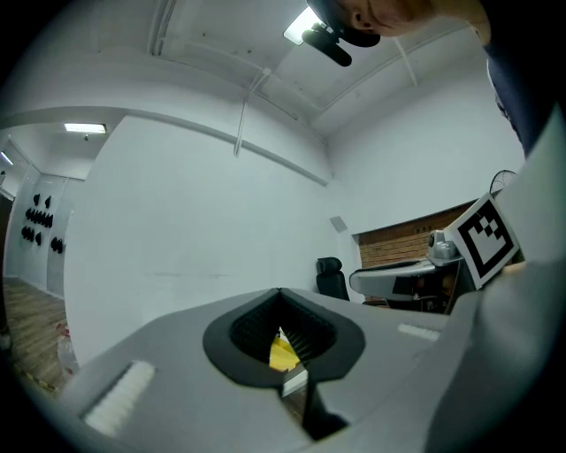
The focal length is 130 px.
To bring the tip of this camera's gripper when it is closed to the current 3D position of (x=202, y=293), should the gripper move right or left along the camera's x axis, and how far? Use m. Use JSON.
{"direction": "left", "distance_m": 0.453}

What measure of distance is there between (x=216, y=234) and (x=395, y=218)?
5.588ft

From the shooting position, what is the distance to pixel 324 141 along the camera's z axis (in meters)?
2.056

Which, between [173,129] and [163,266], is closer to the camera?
[163,266]

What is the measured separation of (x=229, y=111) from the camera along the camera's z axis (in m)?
1.008

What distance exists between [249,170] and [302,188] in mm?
630

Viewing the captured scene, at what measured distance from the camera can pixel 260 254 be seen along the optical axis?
3.086ft

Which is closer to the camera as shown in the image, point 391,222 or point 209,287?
point 209,287

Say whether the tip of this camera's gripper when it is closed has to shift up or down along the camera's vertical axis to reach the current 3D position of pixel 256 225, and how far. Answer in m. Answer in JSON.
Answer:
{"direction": "up", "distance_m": 0.056}

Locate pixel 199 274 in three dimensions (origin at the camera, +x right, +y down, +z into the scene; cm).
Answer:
(-46.6, 28.2, 66.9)

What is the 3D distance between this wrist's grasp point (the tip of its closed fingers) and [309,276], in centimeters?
117.9

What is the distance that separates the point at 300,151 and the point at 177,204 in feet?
4.601

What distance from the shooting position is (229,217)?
2.836 feet

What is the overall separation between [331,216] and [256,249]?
3.695 feet

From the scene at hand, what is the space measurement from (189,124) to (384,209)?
6.755ft

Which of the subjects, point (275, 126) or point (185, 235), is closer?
point (185, 235)

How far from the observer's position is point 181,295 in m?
0.577

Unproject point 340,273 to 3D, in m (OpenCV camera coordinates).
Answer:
(0.618, 0.508, 1.288)

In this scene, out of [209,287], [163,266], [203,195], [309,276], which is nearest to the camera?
[163,266]

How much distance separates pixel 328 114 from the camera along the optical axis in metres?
1.730

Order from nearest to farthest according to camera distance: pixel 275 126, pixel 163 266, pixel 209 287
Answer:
pixel 163 266 < pixel 209 287 < pixel 275 126

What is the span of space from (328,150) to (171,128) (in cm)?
220.7

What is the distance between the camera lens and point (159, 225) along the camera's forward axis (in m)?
0.591

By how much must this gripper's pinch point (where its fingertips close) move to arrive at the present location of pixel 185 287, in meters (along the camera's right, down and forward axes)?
(-0.534, 0.286, 0.493)

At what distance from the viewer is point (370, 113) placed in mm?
1500

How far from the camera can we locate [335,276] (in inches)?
48.19

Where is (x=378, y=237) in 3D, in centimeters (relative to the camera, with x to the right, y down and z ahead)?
(118.3, 14.6, 140.1)
